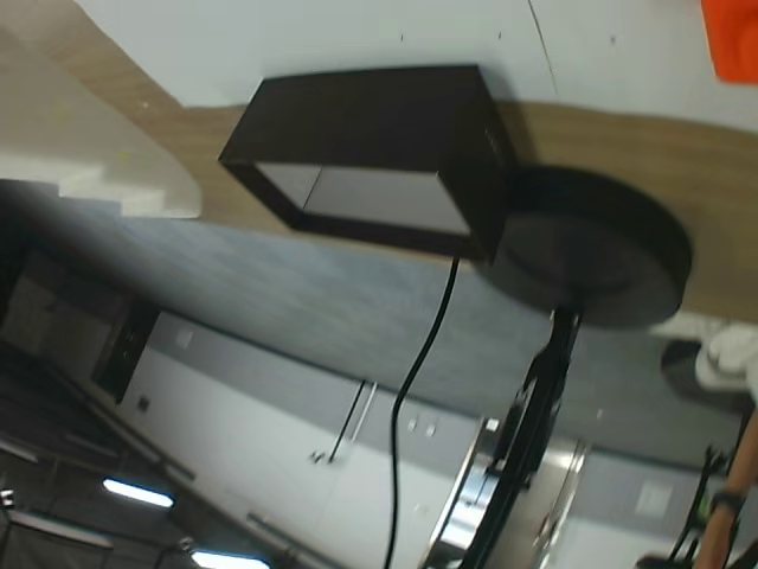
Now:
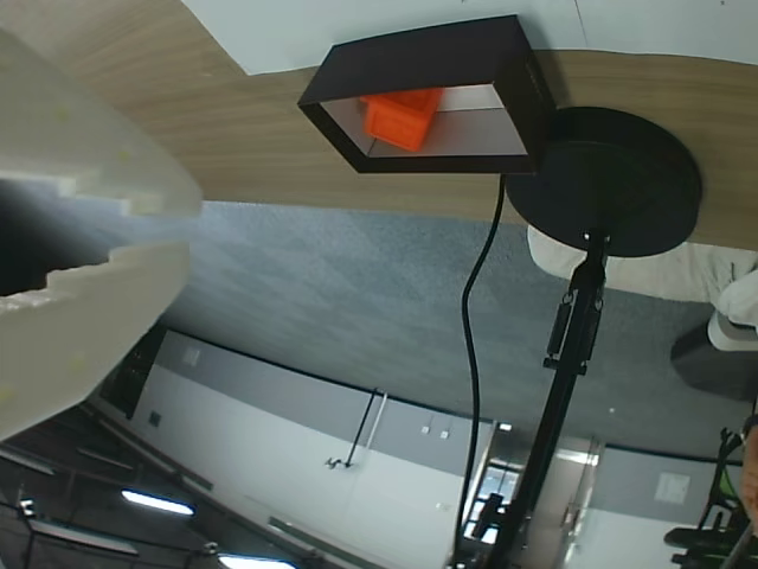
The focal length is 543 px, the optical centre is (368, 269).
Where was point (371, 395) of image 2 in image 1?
[360, 384]
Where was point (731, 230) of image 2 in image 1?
[723, 304]
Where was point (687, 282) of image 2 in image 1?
[677, 316]
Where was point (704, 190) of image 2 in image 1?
[694, 266]
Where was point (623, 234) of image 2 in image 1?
[596, 308]
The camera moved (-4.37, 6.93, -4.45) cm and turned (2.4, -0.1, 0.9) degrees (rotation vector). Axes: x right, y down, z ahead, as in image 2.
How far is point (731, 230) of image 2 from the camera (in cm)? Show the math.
Match in image 1: (723, 304)
Lens distortion: too large to triangulate
Estimated depth ≈ 37.6 cm
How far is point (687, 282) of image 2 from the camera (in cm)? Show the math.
Match in image 1: (677, 316)
Lens distortion: too large to triangulate
Estimated depth ≈ 72.8 cm
